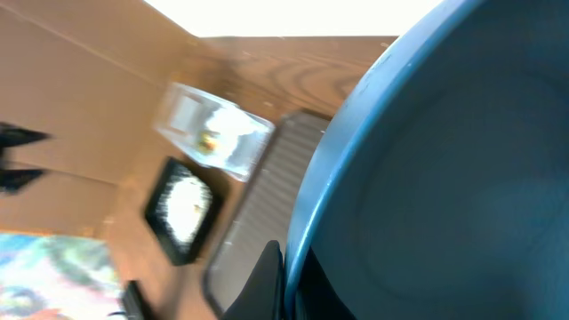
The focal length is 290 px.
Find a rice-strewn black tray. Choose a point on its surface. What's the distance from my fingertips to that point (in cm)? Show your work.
Where the fingertips would meet: at (281, 264), depth ~ 9.5 cm
Rice-strewn black tray: at (182, 250), depth ~ 68.0 cm
Ahead = object depth - fingertip depth = 68.0 - 9.5 = 58.5 cm
Right of the fingertips ~ -23.4 cm
Down from the fingertips ~ 18.2 cm
Total distance = sqrt(ahead**2 + right**2 + down**2) = sqrt(58.5**2 + (-23.4)**2 + 18.2**2) = 65.6 cm
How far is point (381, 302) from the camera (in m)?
0.122
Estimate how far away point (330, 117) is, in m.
0.517
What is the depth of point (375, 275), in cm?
12.0
